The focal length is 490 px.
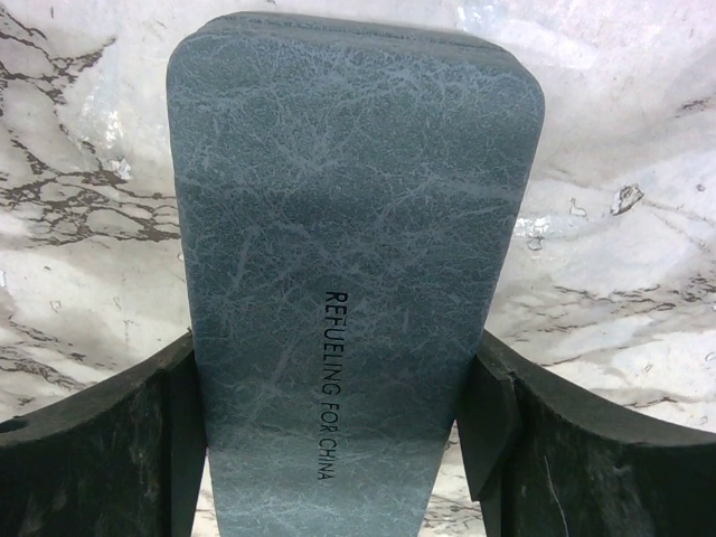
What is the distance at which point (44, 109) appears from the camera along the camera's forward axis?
11.9cm

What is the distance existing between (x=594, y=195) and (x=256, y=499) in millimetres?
127

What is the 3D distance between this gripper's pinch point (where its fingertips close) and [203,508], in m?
0.12

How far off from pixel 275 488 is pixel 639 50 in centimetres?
14.4

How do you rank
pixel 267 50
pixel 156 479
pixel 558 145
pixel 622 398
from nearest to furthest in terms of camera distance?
pixel 267 50 < pixel 156 479 < pixel 558 145 < pixel 622 398

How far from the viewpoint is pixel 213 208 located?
9.1 centimetres

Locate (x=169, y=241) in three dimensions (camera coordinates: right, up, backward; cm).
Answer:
(-5.4, 0.8, -13.8)

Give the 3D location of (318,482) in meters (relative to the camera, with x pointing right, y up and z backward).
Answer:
(-0.011, -0.061, -0.137)

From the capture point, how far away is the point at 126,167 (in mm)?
126

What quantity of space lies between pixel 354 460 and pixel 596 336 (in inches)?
3.29

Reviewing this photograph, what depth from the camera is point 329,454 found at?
0.425ft

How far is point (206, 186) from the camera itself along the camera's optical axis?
88mm

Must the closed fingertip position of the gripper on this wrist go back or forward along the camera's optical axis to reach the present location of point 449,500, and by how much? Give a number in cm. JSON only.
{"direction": "forward", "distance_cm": 5.1}

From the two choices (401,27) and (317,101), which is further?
(401,27)

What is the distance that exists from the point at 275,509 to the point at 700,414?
0.484 feet

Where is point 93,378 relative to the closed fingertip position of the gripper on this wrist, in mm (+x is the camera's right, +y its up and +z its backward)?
(-87, -20, -21)

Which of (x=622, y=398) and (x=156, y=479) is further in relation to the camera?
(x=622, y=398)

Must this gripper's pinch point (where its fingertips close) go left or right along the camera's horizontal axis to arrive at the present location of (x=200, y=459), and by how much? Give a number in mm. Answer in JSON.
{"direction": "left", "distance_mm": 34}

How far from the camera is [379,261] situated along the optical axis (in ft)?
0.31

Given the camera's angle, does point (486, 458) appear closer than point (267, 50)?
No

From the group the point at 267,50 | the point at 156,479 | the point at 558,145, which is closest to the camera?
the point at 267,50

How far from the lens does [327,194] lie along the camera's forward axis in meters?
0.09

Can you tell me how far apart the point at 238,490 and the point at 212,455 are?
17 mm

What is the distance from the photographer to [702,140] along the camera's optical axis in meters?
0.12

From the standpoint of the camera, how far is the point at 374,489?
138 mm

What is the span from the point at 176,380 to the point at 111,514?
3.2 centimetres

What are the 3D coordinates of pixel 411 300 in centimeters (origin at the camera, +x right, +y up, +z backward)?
(1.1, -0.7, -10.1)
